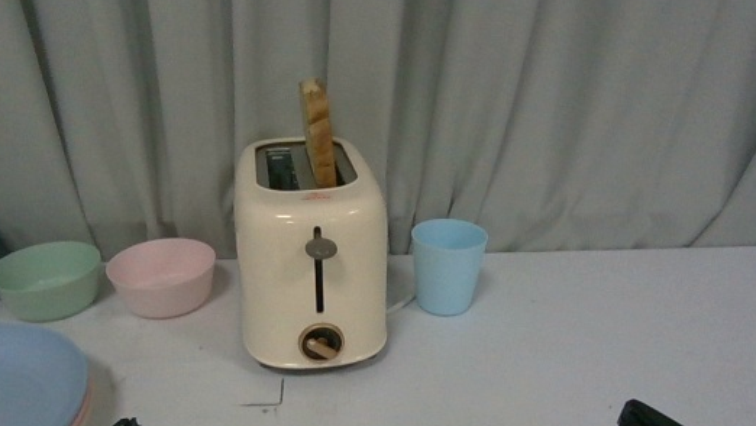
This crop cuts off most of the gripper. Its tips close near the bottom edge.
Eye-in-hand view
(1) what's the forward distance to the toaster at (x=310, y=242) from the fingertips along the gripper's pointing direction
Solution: Estimated 32.5 centimetres.
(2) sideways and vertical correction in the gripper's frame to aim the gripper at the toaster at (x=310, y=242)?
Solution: Move the gripper 0.6 centimetres left and 11.8 centimetres down.
